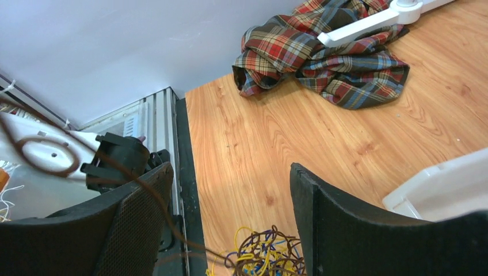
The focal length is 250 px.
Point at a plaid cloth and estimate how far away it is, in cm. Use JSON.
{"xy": [353, 72], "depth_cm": 42.9}
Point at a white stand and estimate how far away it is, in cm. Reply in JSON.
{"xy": [404, 11], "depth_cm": 47.0}
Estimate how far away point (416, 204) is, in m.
0.305
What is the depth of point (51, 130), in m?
0.317
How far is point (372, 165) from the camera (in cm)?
36.3
